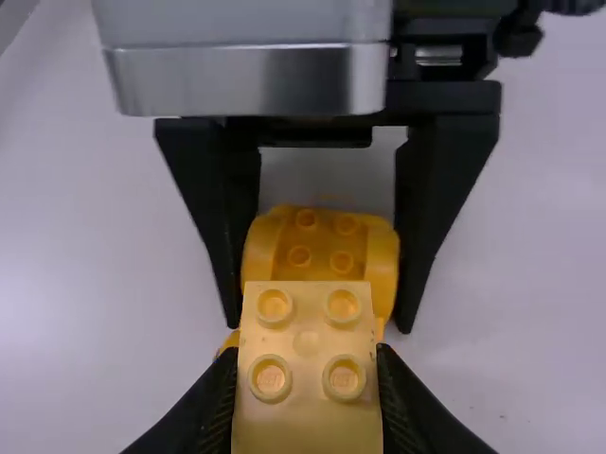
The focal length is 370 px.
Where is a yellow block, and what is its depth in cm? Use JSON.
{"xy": [308, 388], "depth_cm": 8.1}
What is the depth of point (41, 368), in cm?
15.1
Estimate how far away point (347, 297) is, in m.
0.091
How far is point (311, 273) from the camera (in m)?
0.128
